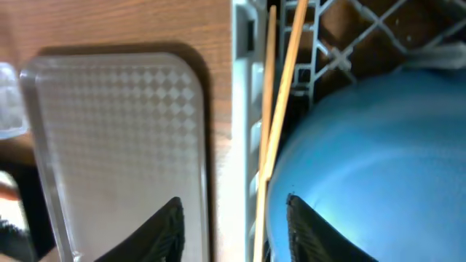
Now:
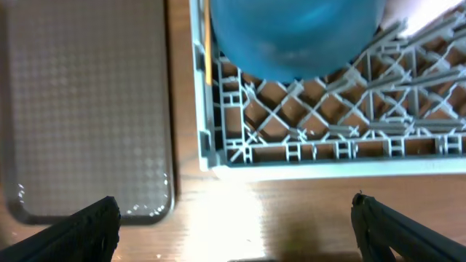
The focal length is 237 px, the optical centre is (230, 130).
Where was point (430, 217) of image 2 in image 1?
out of view
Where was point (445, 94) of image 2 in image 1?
out of view
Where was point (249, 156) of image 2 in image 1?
out of view
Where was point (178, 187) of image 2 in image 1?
out of view
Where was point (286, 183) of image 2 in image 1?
out of view
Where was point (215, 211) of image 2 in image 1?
out of view
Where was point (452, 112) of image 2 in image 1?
out of view
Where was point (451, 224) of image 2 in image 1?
out of view
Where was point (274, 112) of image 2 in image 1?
out of view
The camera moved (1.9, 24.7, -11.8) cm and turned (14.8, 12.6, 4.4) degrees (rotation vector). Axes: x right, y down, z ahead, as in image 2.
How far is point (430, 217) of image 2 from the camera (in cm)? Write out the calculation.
Match in image 1: out of view, so can't triangulate
Depth ≈ 32.1 cm
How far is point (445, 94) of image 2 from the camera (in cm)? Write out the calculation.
Match in image 1: out of view, so can't triangulate
Depth ≈ 30.3 cm
